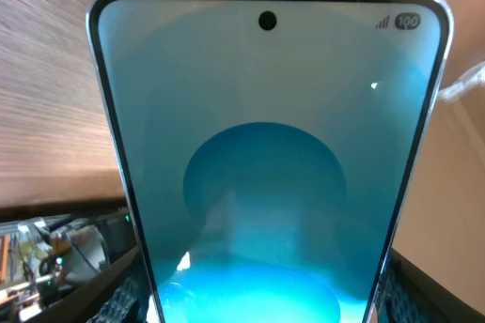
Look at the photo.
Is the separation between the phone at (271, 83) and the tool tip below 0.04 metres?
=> no
